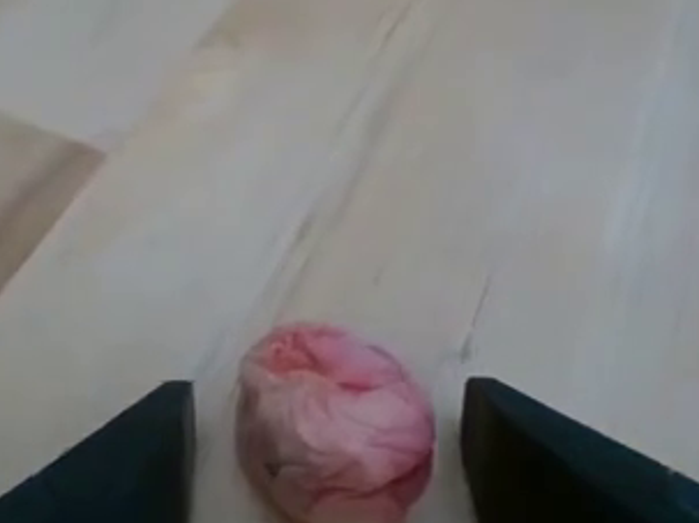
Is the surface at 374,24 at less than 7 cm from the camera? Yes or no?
No.

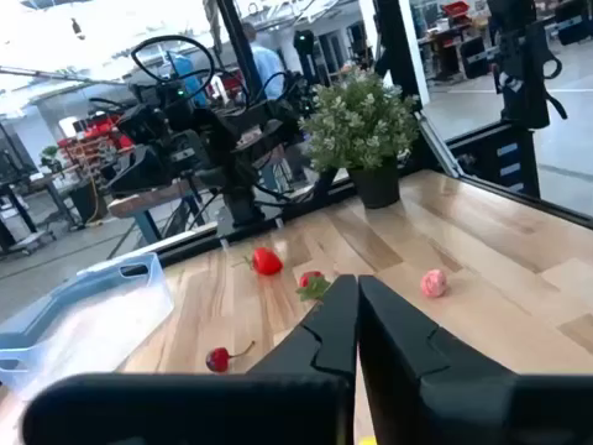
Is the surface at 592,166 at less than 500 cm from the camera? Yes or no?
Yes.

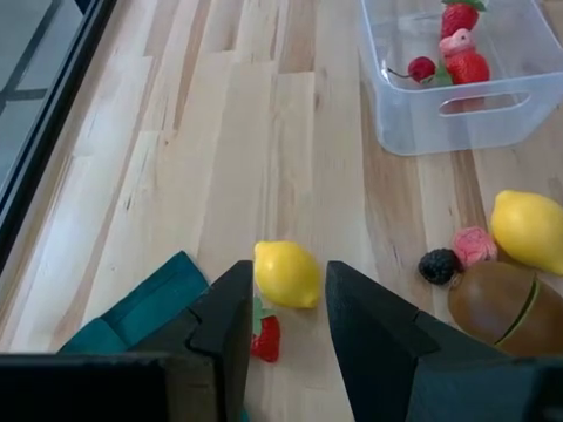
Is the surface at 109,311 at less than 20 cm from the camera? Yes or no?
No.

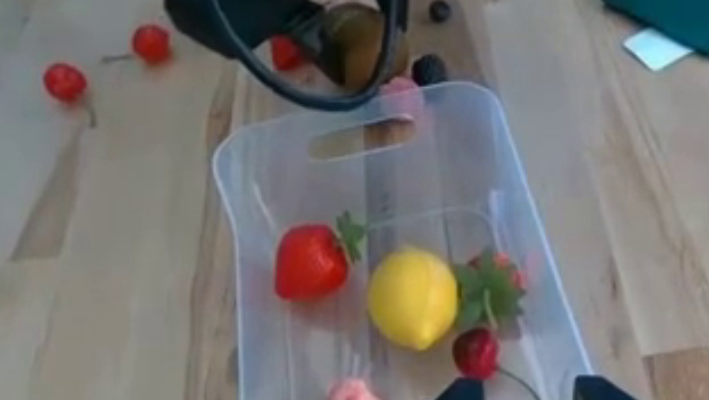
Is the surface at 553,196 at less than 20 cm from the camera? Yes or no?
No.

